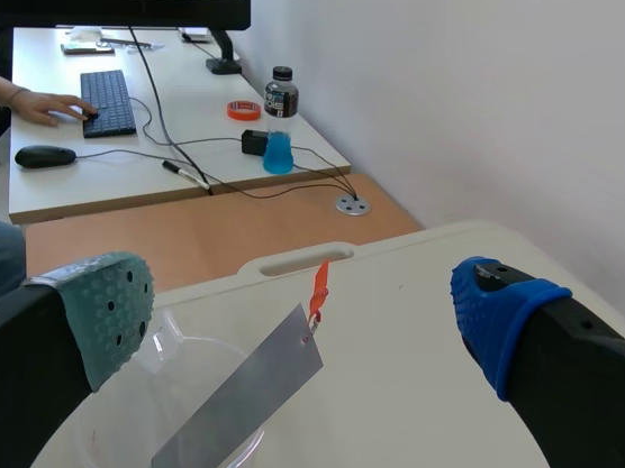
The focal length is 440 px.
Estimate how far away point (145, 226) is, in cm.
80.3
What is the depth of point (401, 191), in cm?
95.5
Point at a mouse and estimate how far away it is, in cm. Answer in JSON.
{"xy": [43, 157], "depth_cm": 87.6}
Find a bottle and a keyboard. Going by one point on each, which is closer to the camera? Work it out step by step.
Bottle: at (278, 135), depth: about 95.6 cm
Keyboard: at (109, 102), depth: about 111.5 cm
Compare the depths: 95.6 < 111.5
Closer to the camera: bottle
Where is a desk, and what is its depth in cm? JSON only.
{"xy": [145, 163], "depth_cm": 94.7}
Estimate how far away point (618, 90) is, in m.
0.53
